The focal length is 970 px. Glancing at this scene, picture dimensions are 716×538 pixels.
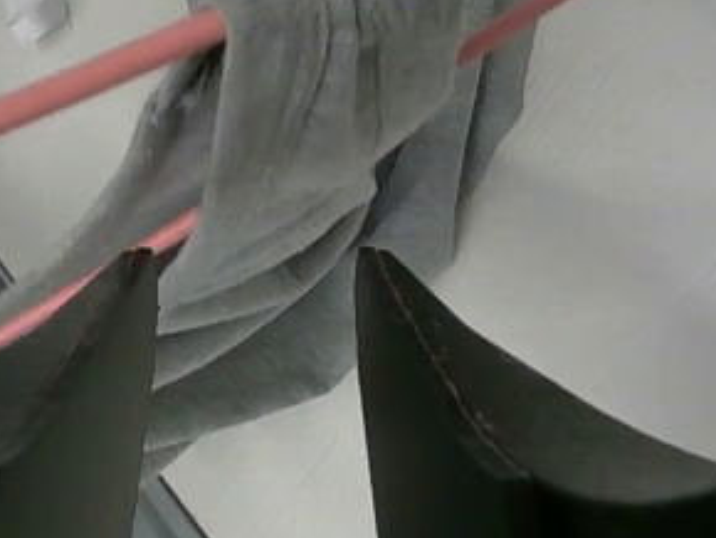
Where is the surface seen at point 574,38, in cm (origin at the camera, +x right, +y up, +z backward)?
(9.1, 9.8, -41.0)

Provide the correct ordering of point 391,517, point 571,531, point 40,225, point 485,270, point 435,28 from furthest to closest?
1. point 40,225
2. point 485,270
3. point 435,28
4. point 391,517
5. point 571,531

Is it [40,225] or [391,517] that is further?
[40,225]

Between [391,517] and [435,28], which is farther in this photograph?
[435,28]

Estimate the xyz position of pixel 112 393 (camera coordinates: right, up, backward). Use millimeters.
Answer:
(-28, -14, -110)

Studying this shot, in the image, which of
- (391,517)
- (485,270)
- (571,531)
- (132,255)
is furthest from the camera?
(485,270)

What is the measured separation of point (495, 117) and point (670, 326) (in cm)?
11.1

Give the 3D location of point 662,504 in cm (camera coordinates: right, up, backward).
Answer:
(1.3, -1.0, -4.5)

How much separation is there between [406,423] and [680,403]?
1.026ft

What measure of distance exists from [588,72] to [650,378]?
0.126m

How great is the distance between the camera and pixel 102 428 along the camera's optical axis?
0.103 meters

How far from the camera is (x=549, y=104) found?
414 mm

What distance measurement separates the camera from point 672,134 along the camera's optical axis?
39.2 cm

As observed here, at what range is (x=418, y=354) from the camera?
103 millimetres

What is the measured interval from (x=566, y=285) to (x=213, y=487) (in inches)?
7.89

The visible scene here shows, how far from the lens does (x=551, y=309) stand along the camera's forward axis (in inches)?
16.21

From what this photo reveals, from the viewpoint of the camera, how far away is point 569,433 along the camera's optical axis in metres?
0.084

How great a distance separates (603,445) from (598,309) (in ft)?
1.089

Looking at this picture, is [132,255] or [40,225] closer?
[132,255]

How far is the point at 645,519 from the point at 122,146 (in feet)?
1.641

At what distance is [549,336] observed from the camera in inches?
16.23

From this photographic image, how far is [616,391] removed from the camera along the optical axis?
40.0cm

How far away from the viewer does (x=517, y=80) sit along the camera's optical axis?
0.419m
